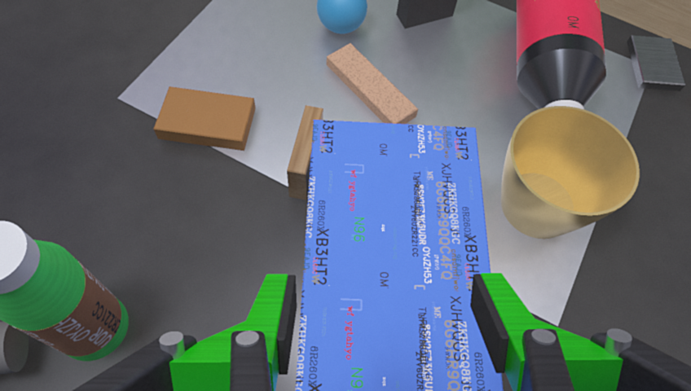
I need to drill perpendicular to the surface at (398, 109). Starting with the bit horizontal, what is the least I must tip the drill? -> around 90°
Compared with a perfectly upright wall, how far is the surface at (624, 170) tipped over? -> around 8°
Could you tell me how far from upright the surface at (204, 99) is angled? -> around 90°
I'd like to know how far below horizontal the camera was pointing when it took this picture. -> around 62°
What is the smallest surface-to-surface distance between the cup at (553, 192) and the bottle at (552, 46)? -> around 0.5 inches
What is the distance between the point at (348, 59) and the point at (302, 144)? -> around 4.4 inches
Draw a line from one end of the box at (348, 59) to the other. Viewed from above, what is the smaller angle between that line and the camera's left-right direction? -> around 51°
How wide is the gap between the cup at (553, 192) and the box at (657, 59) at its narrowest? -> around 4.8 inches
